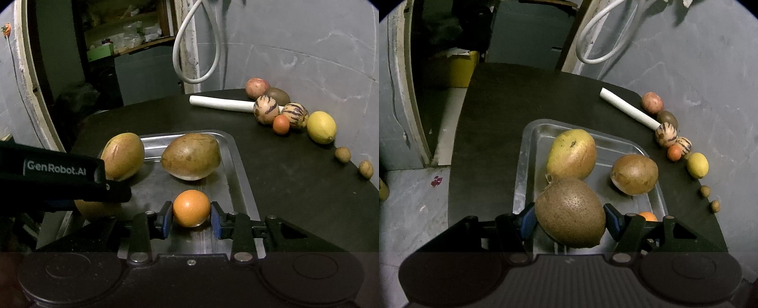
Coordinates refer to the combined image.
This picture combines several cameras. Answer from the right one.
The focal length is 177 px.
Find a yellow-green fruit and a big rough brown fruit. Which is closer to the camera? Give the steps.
Yellow-green fruit: at (572, 155), depth ≈ 17.0 cm
Big rough brown fruit: at (570, 213), depth ≈ 11.4 cm
Compare the depths: 11.4 < 17.0
Closer: big rough brown fruit
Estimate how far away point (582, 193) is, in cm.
12.4
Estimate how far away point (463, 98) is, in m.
1.17
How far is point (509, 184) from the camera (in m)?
0.18
